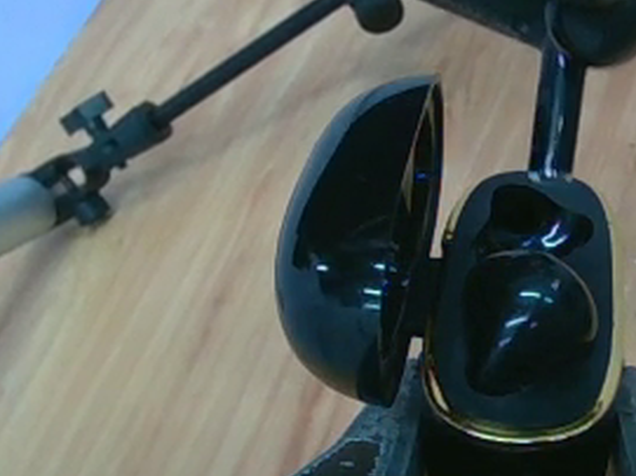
How much distance separates the camera from the spot at pixel (256, 226)? Reply in plain English.
=> 47.7 cm or so.
Say whether the spot at pixel (123, 446) sits closer to the lens than the spot at pixel (8, 50) does.
=> Yes.
closer to camera: the spot at pixel (355, 261) or the spot at pixel (34, 66)? Reply in plain English.
=> The nearer one is the spot at pixel (355, 261).
what depth is the spot at pixel (26, 329) at
Reply in plain English.
=> The spot at pixel (26, 329) sits about 53.2 cm away.
Could you estimate how far the spot at pixel (594, 242) is from the camera? Reply in plain English.
=> 12.2 cm from the camera.
